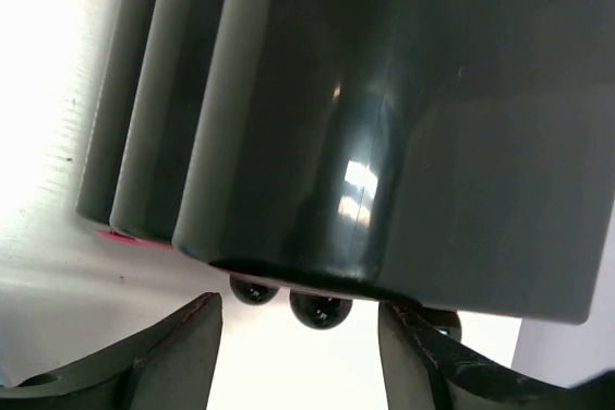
the knob at (320,312) along-axis offset from the fingertips:
1 inch
